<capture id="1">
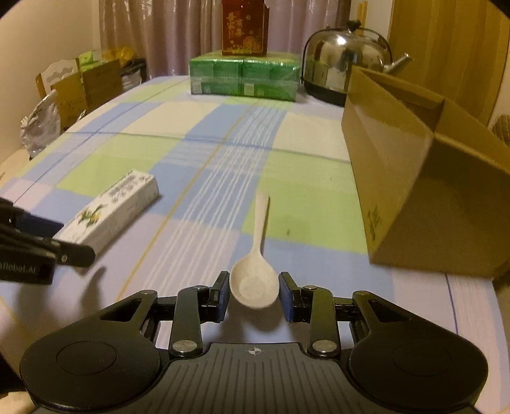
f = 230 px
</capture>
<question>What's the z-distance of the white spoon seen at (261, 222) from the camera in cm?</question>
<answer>23 centimetres</answer>
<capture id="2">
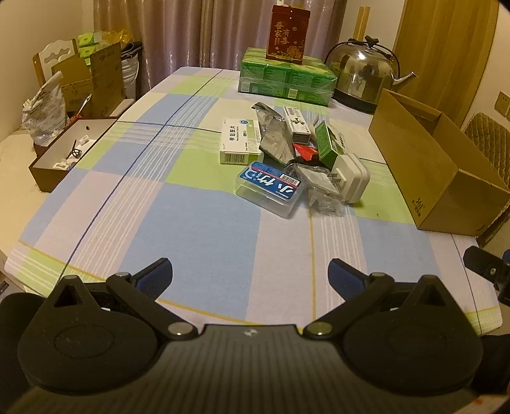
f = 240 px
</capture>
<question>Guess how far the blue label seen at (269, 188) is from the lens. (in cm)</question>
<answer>31 centimetres</answer>
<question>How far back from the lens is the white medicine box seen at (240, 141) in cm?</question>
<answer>40 centimetres</answer>
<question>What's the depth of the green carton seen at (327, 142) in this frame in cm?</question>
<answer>39 centimetres</answer>
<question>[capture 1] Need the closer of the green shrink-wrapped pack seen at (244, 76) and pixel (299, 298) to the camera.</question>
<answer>pixel (299, 298)</answer>
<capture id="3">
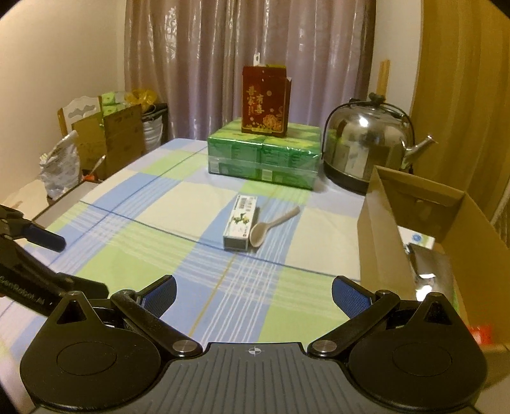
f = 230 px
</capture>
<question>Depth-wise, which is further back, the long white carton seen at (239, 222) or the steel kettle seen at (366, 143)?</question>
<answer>the steel kettle</answer>
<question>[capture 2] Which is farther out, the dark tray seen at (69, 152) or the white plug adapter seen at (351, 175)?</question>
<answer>the dark tray</answer>
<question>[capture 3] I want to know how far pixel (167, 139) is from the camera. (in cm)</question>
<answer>169 centimetres</answer>
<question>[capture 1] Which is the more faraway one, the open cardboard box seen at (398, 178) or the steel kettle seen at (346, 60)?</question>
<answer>the steel kettle</answer>
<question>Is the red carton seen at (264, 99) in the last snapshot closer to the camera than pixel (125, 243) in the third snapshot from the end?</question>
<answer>no</answer>
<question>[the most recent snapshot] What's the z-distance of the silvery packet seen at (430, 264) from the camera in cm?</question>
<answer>22 centimetres</answer>
